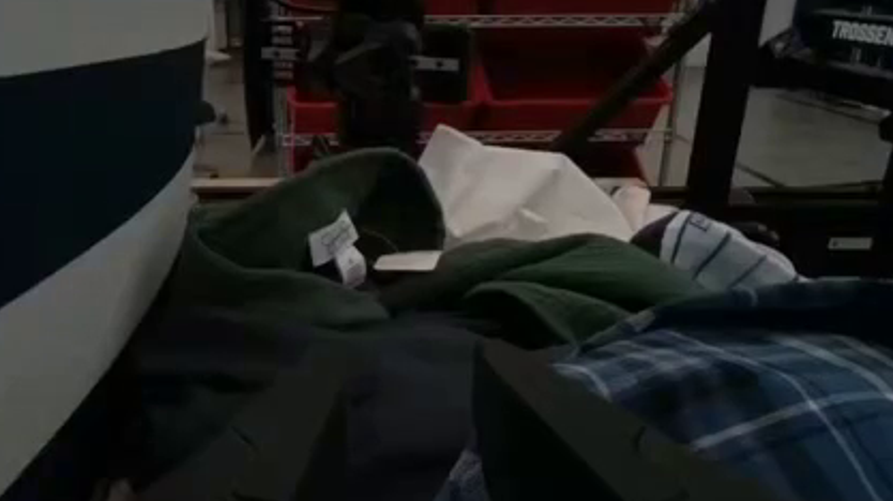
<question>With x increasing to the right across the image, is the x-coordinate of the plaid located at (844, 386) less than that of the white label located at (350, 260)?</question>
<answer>No.</answer>
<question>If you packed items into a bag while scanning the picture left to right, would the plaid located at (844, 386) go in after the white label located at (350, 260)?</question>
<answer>Yes.</answer>
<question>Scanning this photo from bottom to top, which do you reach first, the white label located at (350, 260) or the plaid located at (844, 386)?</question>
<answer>The plaid.</answer>
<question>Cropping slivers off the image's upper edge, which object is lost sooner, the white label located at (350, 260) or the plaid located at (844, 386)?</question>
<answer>The white label.</answer>
